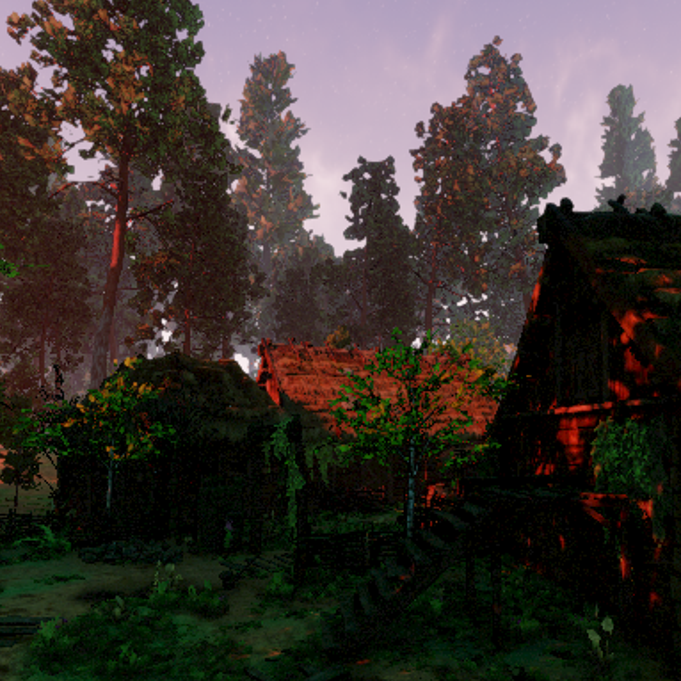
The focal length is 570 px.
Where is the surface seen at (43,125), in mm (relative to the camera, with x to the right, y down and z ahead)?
(-25577, -18450, 54621)

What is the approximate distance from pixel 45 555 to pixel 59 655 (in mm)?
8757

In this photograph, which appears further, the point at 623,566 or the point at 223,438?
the point at 223,438

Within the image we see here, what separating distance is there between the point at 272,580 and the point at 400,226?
205 feet

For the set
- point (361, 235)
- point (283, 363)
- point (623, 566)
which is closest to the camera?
point (623, 566)

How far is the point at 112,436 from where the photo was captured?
709 inches

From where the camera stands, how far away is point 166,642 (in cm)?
844

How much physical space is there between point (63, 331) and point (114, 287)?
1152cm

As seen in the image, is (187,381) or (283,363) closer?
(187,381)

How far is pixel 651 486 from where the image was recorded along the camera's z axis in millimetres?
8271

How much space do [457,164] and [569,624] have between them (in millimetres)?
66937

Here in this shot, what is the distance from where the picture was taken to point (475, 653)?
7.74 metres

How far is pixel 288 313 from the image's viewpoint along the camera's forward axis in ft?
237

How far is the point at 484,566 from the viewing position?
13.1m

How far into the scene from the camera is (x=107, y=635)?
346 inches

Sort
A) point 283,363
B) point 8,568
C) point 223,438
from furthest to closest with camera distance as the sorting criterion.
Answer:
point 283,363 → point 223,438 → point 8,568

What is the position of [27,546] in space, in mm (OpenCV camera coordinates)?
(-9412, 6343, 17729)

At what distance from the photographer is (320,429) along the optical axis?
82.5 ft

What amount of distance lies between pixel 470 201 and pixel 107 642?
219ft

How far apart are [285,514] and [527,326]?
1404 centimetres

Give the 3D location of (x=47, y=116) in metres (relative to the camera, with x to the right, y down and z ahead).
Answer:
(-26.78, -20.38, 57.96)

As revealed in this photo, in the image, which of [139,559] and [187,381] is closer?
[139,559]

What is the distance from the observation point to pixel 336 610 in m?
9.24
